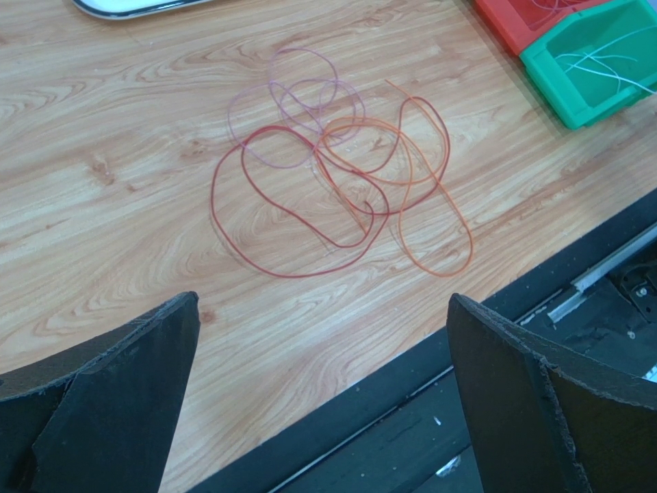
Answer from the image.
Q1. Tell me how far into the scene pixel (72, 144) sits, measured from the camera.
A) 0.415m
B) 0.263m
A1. A

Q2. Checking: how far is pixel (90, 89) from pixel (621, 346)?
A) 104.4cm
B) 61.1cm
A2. B

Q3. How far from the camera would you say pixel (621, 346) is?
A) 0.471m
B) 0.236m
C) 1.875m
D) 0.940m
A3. A

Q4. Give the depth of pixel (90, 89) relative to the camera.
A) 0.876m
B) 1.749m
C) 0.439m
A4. C

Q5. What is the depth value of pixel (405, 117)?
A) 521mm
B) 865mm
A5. A

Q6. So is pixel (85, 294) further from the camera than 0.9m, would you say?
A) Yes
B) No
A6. B

